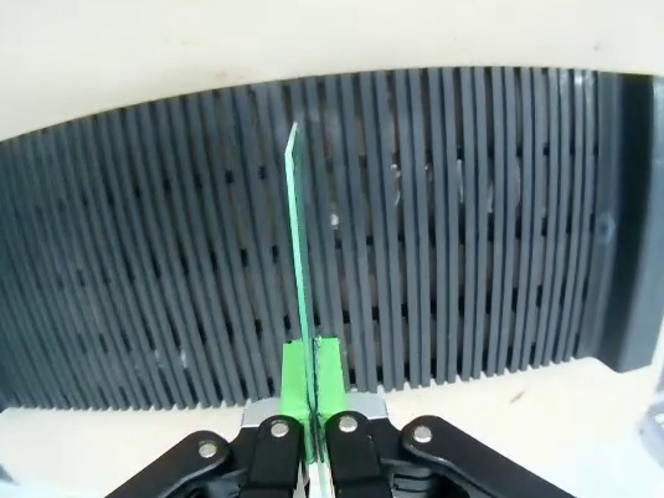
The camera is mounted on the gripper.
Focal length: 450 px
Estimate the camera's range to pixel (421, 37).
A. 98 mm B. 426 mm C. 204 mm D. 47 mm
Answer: C.
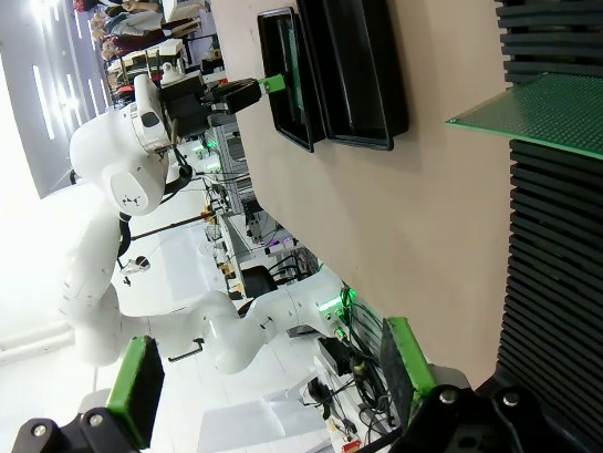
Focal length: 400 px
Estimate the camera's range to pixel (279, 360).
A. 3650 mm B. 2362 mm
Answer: A.
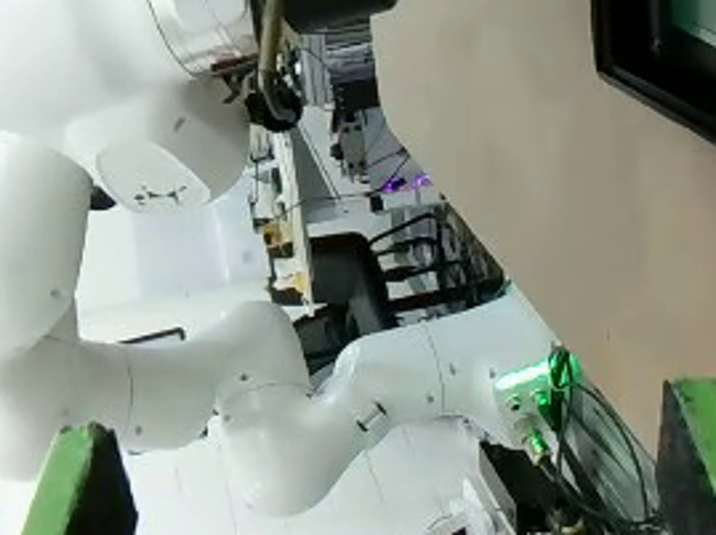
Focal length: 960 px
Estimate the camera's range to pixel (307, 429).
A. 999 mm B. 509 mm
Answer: A.
